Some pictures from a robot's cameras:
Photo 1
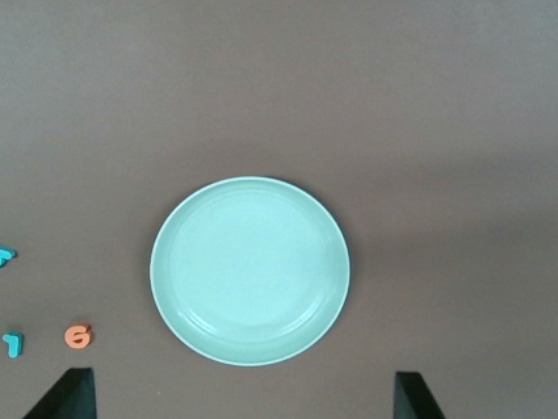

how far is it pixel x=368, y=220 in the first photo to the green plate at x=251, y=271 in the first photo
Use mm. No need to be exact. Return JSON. {"value_mm": 132}
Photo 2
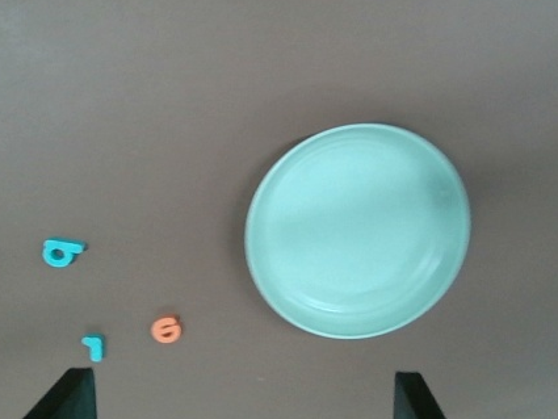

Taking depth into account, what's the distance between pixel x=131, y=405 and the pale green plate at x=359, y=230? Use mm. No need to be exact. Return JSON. {"value_mm": 281}
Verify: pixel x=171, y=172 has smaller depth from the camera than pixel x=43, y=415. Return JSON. {"value": false}
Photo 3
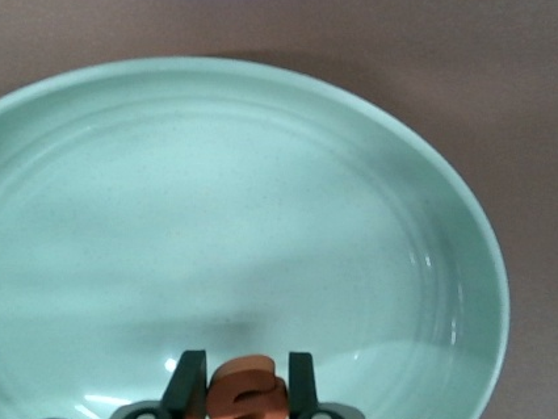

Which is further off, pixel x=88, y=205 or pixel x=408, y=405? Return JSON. {"value": "pixel x=408, y=405"}
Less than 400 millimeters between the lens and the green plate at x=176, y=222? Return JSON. {"value": true}
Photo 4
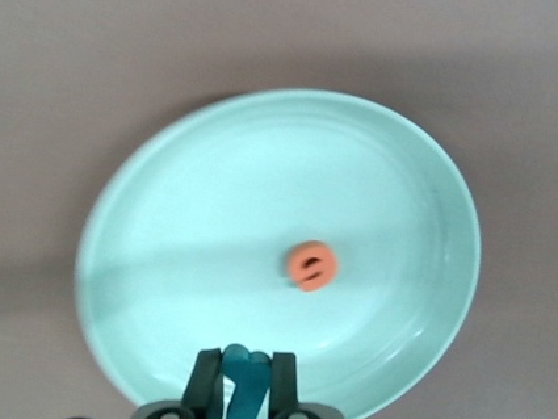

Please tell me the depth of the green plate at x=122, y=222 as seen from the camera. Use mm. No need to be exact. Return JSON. {"value_mm": 236}
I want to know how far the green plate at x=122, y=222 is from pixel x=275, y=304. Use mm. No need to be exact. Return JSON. {"value_mm": 94}
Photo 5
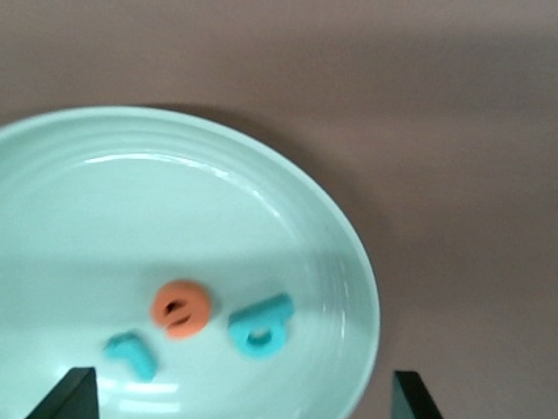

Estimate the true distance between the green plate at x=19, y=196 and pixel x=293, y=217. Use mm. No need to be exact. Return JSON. {"value_mm": 110}
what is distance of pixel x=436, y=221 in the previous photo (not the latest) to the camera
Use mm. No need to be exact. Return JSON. {"value_mm": 265}
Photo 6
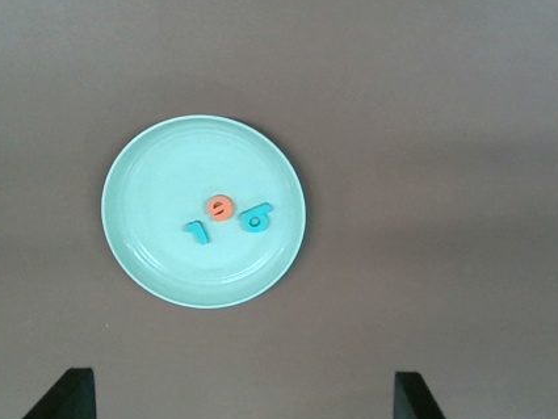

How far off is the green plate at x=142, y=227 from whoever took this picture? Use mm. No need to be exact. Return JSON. {"value_mm": 520}
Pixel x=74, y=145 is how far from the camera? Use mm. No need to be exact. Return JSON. {"value_mm": 502}
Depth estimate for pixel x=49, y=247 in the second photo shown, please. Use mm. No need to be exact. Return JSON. {"value_mm": 443}
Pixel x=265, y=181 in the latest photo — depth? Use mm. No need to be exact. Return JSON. {"value_mm": 508}
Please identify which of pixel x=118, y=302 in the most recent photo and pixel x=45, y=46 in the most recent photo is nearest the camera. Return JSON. {"value": "pixel x=45, y=46 in the most recent photo"}
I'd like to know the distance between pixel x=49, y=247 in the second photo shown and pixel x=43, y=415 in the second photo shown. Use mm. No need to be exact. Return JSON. {"value_mm": 351}
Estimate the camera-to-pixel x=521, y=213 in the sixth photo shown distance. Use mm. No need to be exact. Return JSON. {"value_mm": 528}
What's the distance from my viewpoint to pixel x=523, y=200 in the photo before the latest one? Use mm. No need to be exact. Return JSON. {"value_mm": 223}
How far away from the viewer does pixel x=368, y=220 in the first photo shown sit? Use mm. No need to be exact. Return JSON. {"value_mm": 528}
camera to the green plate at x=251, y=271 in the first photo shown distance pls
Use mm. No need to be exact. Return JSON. {"value_mm": 530}
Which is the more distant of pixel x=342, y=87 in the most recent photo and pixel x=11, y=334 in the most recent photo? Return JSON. {"value": "pixel x=11, y=334 in the most recent photo"}
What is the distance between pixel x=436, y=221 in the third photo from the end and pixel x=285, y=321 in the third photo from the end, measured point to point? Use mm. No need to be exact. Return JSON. {"value_mm": 98}
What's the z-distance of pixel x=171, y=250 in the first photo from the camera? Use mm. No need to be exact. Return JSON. {"value_mm": 513}
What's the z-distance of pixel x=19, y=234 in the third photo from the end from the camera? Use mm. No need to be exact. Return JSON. {"value_mm": 247}
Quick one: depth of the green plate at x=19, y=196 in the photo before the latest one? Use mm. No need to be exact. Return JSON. {"value_mm": 201}
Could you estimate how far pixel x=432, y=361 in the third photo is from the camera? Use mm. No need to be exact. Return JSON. {"value_mm": 185}
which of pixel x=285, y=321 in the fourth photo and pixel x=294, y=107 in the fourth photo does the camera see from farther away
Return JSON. {"value": "pixel x=285, y=321 in the fourth photo"}
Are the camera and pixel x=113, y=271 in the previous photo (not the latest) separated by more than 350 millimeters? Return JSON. {"value": false}
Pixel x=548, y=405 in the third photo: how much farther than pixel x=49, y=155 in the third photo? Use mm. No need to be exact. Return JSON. {"value_mm": 76}
